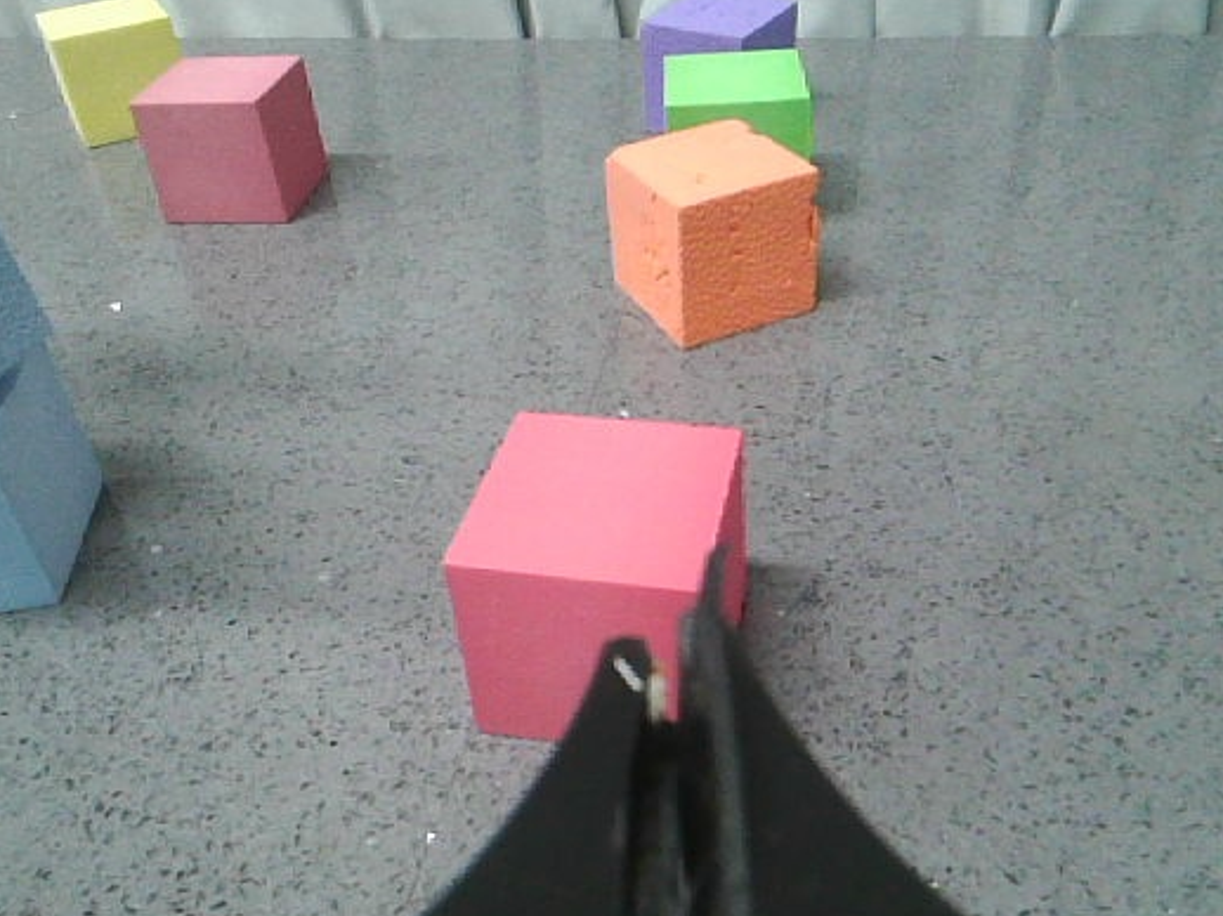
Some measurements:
* **the red cube at <230, 138> width, estimated:** 8.1 centimetres.
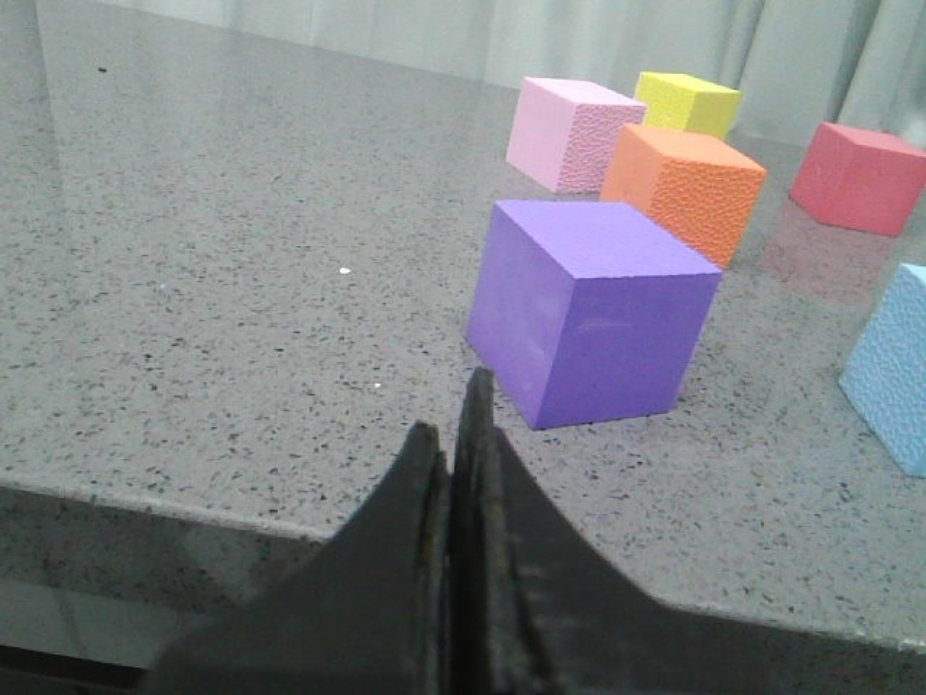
* **the purple block at <593, 300> width, estimated:** 8.1 centimetres.
